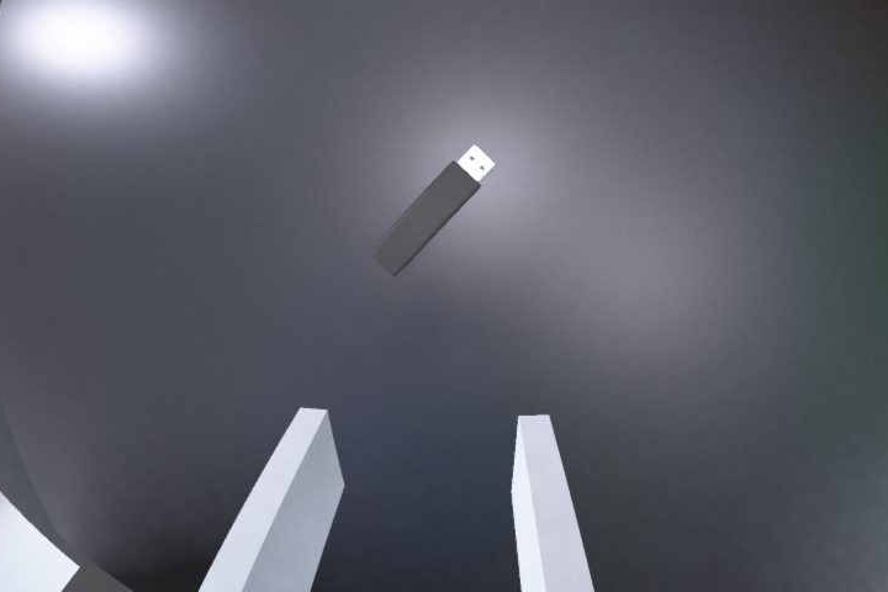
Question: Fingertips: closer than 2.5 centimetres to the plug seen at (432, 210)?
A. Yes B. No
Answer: B

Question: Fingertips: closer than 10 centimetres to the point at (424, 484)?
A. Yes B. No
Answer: A

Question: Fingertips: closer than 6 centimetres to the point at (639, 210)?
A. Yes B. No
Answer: B

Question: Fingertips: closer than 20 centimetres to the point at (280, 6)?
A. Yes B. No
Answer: A

